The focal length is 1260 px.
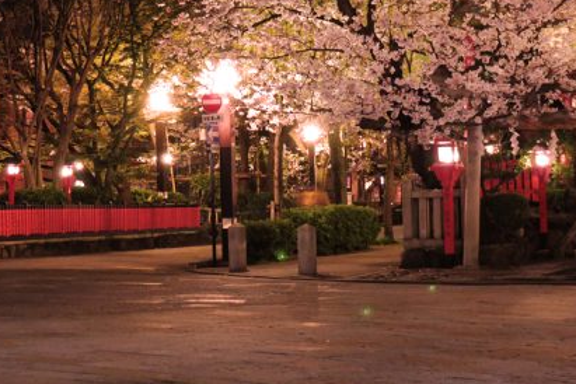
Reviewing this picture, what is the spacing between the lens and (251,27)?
32.0m

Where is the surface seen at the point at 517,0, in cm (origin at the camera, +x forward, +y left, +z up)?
(2832, -518, 431)

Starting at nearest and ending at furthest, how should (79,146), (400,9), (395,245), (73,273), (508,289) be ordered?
(508,289) → (73,273) → (400,9) → (395,245) → (79,146)

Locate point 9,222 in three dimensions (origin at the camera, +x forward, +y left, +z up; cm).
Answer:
(3781, 838, -91)

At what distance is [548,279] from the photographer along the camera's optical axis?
23399 millimetres

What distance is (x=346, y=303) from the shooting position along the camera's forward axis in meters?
19.2

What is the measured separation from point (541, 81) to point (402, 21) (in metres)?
4.63

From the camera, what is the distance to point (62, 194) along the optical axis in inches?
1653

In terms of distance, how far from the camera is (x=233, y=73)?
28716 mm

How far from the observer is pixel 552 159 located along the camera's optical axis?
36.0 m

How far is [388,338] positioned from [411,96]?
13.4m

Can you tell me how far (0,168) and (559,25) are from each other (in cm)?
3069

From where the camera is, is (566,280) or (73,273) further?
(73,273)

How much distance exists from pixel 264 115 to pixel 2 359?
2253 centimetres

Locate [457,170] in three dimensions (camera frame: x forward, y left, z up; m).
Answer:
(25.71, -3.47, 0.44)

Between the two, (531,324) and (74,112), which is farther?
(74,112)

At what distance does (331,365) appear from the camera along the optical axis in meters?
11.7

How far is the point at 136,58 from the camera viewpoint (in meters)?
45.3

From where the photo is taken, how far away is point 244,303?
63.1 ft

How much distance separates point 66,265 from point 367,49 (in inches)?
385

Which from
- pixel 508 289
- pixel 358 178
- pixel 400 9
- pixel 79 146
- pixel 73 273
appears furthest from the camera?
pixel 358 178

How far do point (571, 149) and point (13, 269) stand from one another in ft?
63.1

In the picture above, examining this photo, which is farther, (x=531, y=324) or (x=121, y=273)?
(x=121, y=273)
